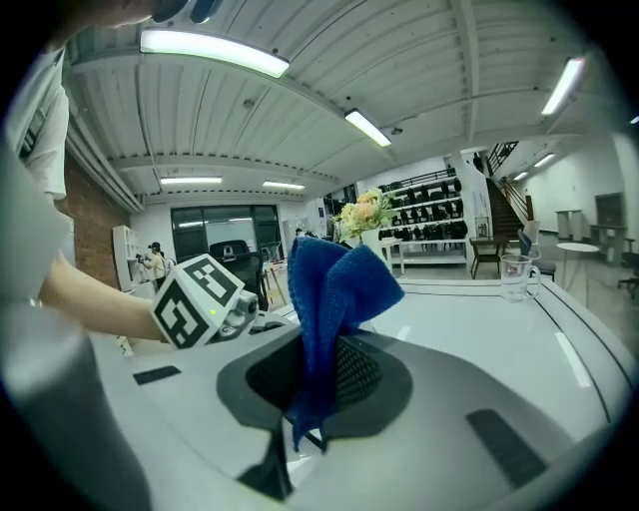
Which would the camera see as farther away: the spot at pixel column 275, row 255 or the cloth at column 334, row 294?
spot at pixel column 275, row 255
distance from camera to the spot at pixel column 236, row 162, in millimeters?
2473
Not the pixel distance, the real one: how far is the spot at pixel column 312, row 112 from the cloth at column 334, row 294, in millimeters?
2569
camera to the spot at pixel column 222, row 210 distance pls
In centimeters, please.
386.3
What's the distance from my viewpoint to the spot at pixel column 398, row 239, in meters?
2.850
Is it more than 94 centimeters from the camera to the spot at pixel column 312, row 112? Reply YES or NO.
YES
